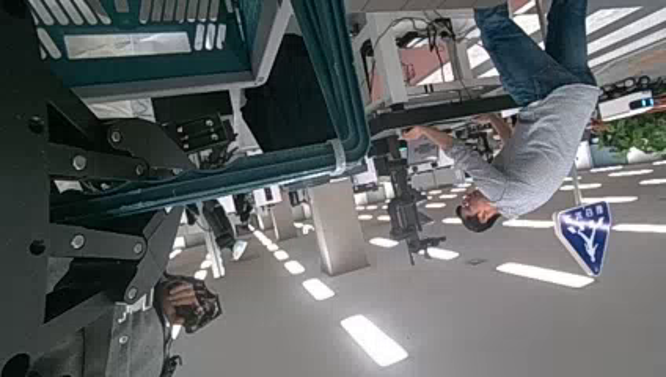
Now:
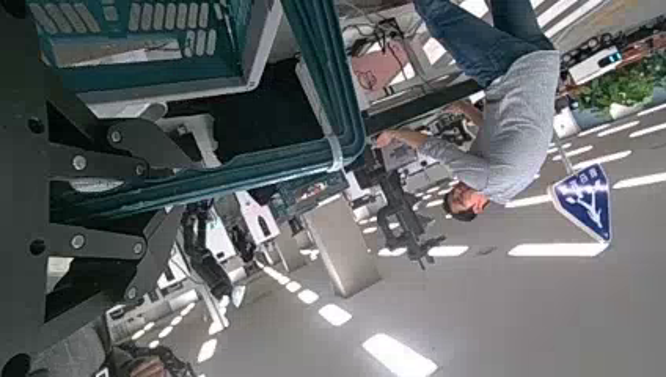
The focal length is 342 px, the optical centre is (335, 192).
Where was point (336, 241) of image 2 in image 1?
[335, 220]
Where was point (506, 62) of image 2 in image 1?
[548, 88]
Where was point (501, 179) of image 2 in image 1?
[516, 196]
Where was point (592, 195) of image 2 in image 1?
[593, 230]
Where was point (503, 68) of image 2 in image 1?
[543, 93]
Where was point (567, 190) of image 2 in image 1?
[571, 221]
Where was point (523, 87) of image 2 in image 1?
[558, 114]
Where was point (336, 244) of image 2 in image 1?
[334, 223]
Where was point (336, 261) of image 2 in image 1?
[329, 240]
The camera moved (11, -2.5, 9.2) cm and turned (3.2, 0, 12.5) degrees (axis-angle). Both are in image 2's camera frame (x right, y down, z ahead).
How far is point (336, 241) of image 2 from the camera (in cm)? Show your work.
Same point in image 1: (335, 220)
Lens distortion: small
Without the rotation = (335, 220) rotated by (-3.2, 0, -12.5) degrees = (343, 239)
Parallax in x = 343 - 336 = 7 px, too small to triangulate
Depth by eye ~ 612.3 cm
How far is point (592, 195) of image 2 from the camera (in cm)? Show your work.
Same point in image 1: (593, 230)
Lens distortion: small
Without the rotation = (593, 230) rotated by (-3.2, 0, -12.5) degrees = (598, 192)
Parallax in x = 598 - 592 = 6 px, too small to triangulate
Depth by eye ~ 225.2 cm
